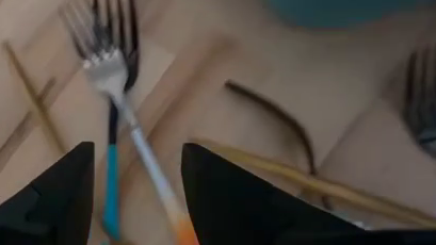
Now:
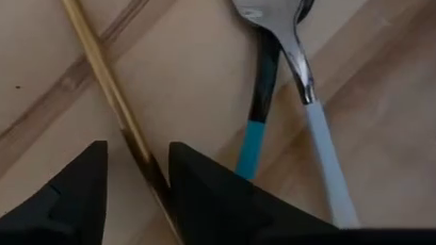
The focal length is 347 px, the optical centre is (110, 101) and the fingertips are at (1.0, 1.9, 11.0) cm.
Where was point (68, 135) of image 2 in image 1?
[21, 163]
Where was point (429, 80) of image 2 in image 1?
[202, 117]
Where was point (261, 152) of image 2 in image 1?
[117, 164]
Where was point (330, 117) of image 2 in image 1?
[153, 142]
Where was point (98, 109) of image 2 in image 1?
[38, 142]
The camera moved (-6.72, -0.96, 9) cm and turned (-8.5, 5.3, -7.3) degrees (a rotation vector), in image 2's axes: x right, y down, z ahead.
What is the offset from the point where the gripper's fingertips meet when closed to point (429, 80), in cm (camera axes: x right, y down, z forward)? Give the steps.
Same point in image 1: (202, 117)
Lens distortion: small
Without the rotation = (202, 117) rotated by (8.5, -5.3, 7.3) degrees = (169, 75)
Disparity in x = 169 - 429 = -260 px
Pixels from centre = 169 - 110 = 59 px
Depth = (focal length * move right - pixels from centre * move ahead) / disparity = (347 * (-6.72) - 59 * 9) / (-260) = (-2331.84 - 531) / (-260) = -2862.84 / (-260) = 11.0 cm
Right of the camera = (x - centre x) * depth / focal length = (429 - 110) * 11.0 / 347 = 10.1 cm
Down from the camera = (y - centre y) * depth / focal length = (80 - 101) * 11.0 / 347 = -0.7 cm
From the fingertips = (right, down, depth) - fingertips = (10.1, -0.7, 11.0) - (1.0, 1.9, 11.0) = (9.1, -2.6, 0.0) cm
If I closed now, would that point be between the fingertips? no
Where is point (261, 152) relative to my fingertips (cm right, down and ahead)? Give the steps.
Same point in image 1: (117, 164)
Lens distortion: small
Without the rotation = (117, 164) rotated by (8.5, -5.3, 7.3) degrees = (80, 110)
Disparity in x = 80 - 261 = -181 px
Pixels from centre = 80 - 110 = -30 px
Depth = (focal length * move right - pixels from centre * move ahead) / disparity = (347 * (-6.72) - (-30) * 9) / (-181) = (-2331.84 - (-270)) / (-181) = -2061.84 / (-181) = 11.4 cm
Right of the camera = (x - centre x) * depth / focal length = (261 - 110) * 11.4 / 347 = 5.0 cm
Down from the camera = (y - centre y) * depth / focal length = (152 - 101) * 11.4 / 347 = 1.7 cm
From the fingertips = (right, down, depth) - fingertips = (5.0, 1.7, 11.4) - (1.0, 1.9, 11.0) = (4.0, -0.2, 0.4) cm
If I closed now, would that point be between the fingertips? maybe
